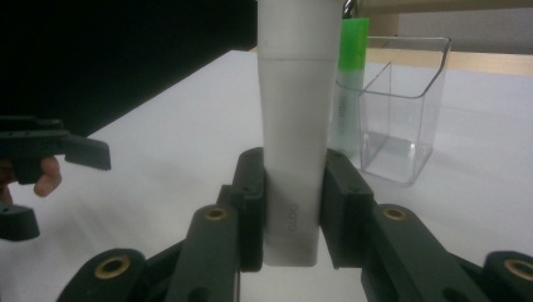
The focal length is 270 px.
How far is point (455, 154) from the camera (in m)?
0.244
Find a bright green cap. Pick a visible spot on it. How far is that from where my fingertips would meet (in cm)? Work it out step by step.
Where the fingertips would meet: pixel (287, 166), depth ≈ 11.2 cm
Bright green cap: pixel (353, 32), depth ≈ 22.0 cm
Ahead = object depth - fingertip depth = 22.0 - 11.2 = 10.8 cm
Right of the fingertips ≈ 6.2 cm
Down from the fingertips ≈ -10.3 cm
Distance = √(ahead² + right² + down²) = √(10.8² + 6.2² + (-10.3)²) = 16.2 cm
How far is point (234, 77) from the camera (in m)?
0.497
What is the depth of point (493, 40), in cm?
171.9
